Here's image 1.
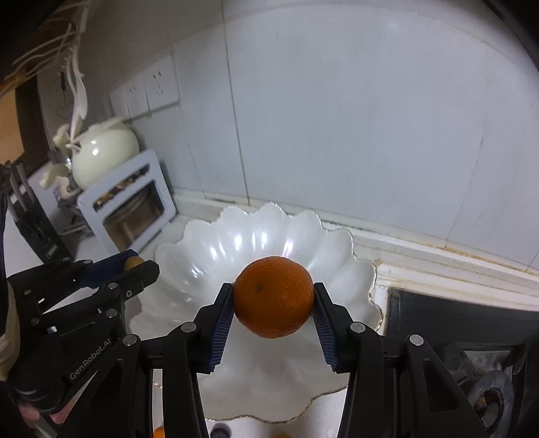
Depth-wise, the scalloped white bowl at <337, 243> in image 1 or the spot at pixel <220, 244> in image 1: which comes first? The scalloped white bowl at <337, 243> in image 1
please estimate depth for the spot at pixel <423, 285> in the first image 25.2 centimetres
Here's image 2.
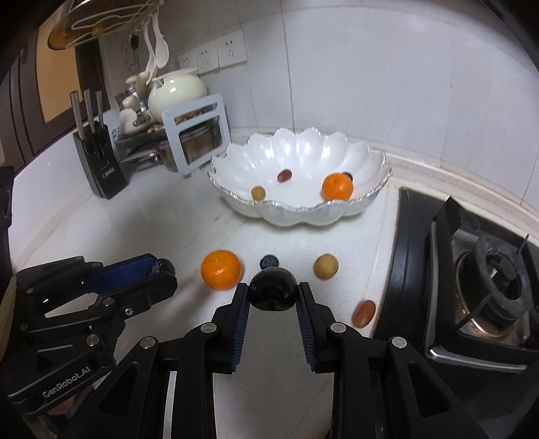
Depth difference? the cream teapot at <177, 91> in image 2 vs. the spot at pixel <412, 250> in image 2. 14.2 centimetres
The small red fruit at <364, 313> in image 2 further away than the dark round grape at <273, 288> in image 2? Yes
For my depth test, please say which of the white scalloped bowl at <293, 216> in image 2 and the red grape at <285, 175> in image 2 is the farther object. The red grape
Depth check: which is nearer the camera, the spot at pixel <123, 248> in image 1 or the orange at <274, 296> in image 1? The orange at <274, 296> in image 1
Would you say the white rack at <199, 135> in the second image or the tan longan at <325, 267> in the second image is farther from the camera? The white rack
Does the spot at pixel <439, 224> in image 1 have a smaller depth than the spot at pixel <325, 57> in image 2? Yes
